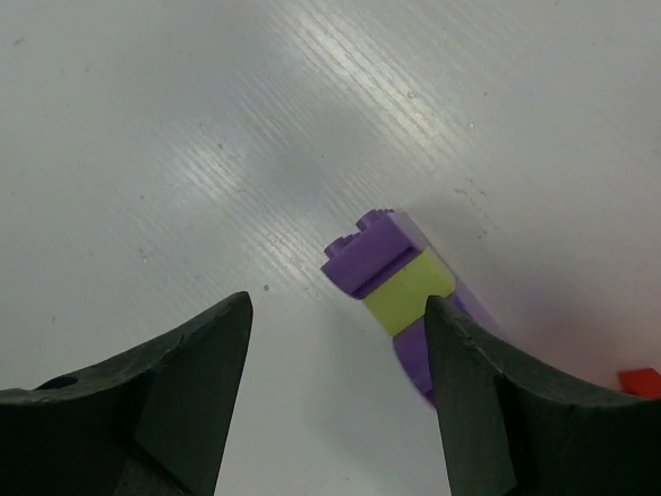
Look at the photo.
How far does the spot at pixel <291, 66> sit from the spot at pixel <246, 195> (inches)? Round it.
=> That's roughly 3in.
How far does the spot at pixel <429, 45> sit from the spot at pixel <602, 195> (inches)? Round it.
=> That's roughly 4in.
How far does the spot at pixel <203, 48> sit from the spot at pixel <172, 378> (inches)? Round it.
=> That's roughly 8in.
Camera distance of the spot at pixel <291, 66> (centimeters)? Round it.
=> Somewhere near 22cm.
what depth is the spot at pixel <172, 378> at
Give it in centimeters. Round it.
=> 9cm, roughly.
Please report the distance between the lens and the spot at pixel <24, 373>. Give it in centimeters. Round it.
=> The depth is 28cm.
